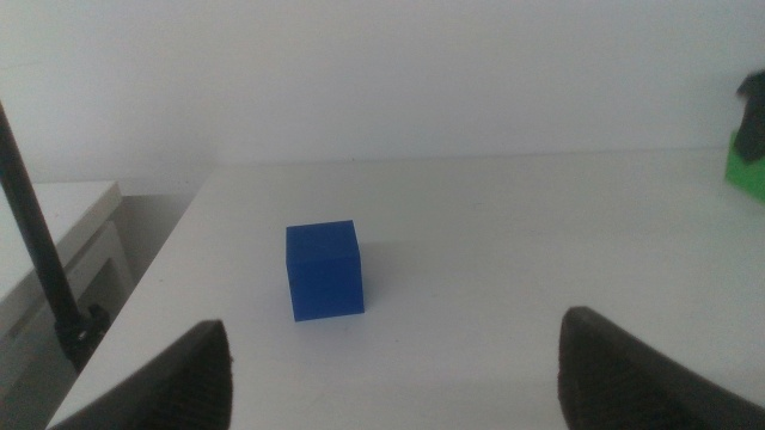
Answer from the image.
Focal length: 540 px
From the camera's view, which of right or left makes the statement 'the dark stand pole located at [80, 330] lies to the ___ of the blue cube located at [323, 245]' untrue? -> right
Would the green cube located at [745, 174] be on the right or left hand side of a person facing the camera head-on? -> left
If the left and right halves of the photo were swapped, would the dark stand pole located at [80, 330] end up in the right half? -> yes
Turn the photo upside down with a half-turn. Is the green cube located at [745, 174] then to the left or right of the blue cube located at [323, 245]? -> left
